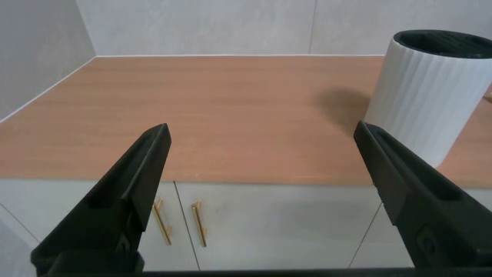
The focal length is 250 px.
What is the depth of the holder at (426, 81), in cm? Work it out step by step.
True span ≈ 14.5 cm
Edge pixels: (385, 55), (473, 110)
Span in the image = √((473 - 385)² + (110 - 55)²) = 104 px
Distance from the camera = focal length · true span / span in the image = 250 · 14.5 / 104 = 34.9 cm
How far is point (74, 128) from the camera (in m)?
0.532
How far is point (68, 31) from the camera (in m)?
0.751
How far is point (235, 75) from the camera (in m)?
0.748
